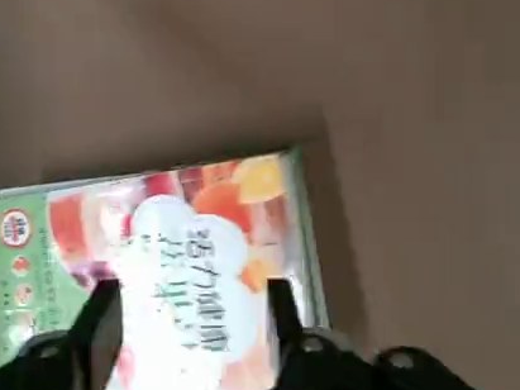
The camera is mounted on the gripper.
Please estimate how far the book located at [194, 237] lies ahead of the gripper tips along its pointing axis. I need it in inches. Looks like 7.3 inches.
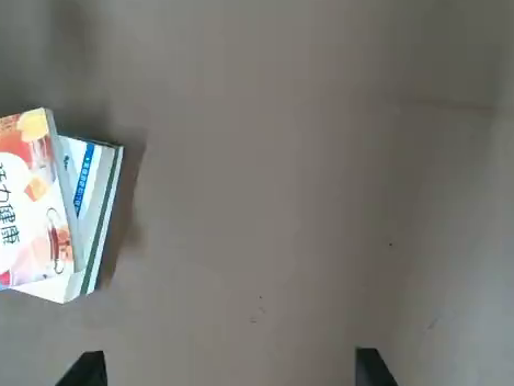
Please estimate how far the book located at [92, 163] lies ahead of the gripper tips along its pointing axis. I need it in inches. Looks like 11.3 inches.
